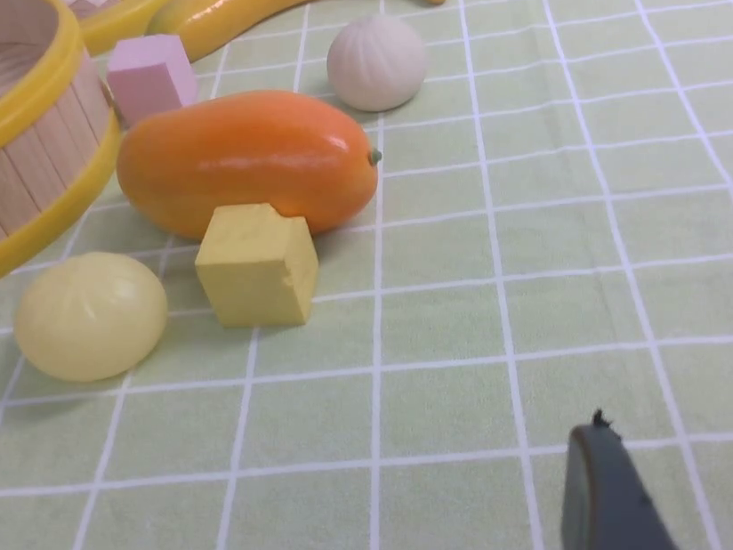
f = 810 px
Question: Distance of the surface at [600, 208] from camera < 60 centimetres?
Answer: Yes.

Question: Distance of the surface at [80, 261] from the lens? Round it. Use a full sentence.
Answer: The photo places the surface at [80, 261] at a depth of 30 centimetres.

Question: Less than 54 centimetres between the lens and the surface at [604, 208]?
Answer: Yes.

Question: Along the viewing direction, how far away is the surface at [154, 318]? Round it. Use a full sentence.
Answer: The camera is separated from the surface at [154, 318] by 31 centimetres.

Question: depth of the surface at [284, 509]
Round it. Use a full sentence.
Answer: In this image, the depth of the surface at [284, 509] is roughly 27 centimetres.

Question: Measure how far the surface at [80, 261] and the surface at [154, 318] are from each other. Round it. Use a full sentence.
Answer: The surface at [80, 261] and the surface at [154, 318] sit about 3 centimetres from each other.

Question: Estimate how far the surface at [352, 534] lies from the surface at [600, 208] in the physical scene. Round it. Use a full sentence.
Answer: Taking depth into account, the surface at [600, 208] and the surface at [352, 534] are 17 centimetres apart.

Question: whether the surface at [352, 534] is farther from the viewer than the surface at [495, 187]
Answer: No.

